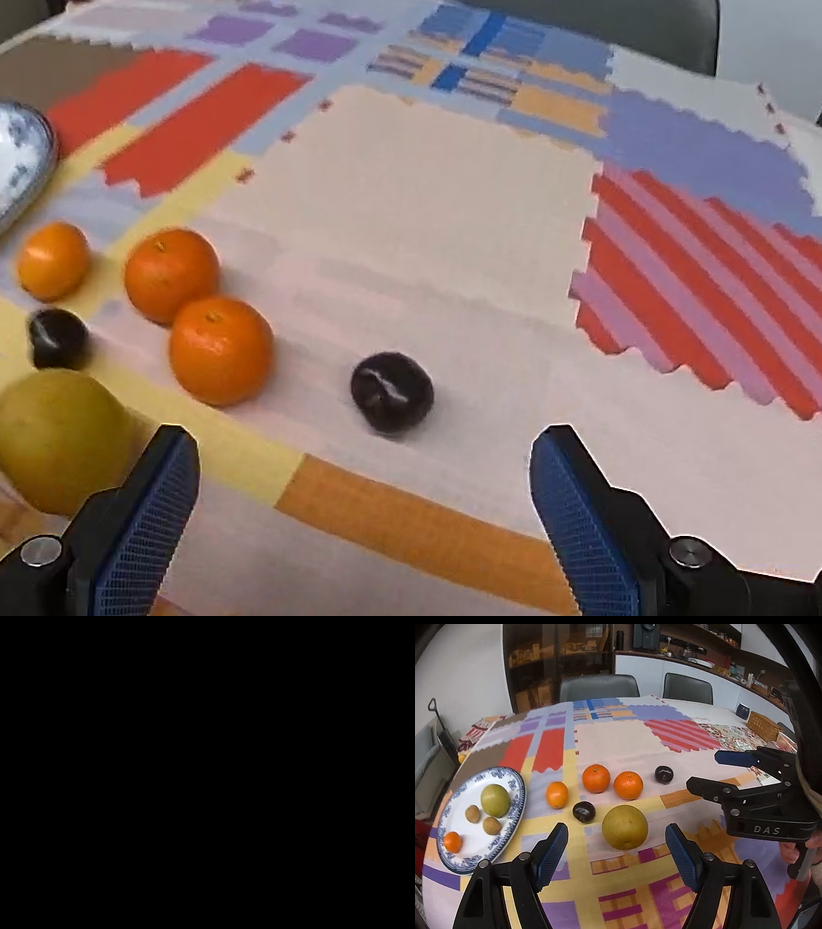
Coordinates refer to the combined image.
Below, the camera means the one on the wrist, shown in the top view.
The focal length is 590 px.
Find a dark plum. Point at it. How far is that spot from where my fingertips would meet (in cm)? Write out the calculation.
Where the fingertips would meet: pixel (370, 437), depth ~ 12.9 cm
Dark plum: pixel (391, 393), depth ~ 19.8 cm
Ahead = object depth - fingertip depth = 19.8 - 12.9 = 6.9 cm
Right of the fingertips ~ 0.8 cm
Down from the fingertips ~ 0.4 cm
Total distance = sqrt(ahead**2 + right**2 + down**2) = sqrt(6.9**2 + 0.8**2 + 0.4**2) = 7.0 cm
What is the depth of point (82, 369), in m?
0.219
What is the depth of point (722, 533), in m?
0.181
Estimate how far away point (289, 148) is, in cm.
34.8
